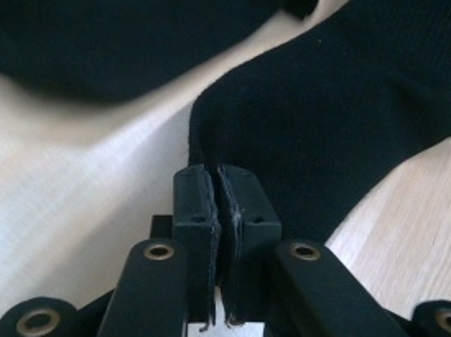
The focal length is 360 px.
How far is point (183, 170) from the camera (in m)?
0.114
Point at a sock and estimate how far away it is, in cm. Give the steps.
Pixel: (326, 110)
Endpoints: (308, 34), (406, 157)
Size in pixels = √((406 - 308)² + (157 - 34)²) = 157 px
True size ≈ 8.3 cm
Distance = focal length · true size / size in pixels = 360 · 8.3 / 157 = 19.0 cm
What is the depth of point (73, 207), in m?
0.134
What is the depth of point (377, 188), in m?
0.168
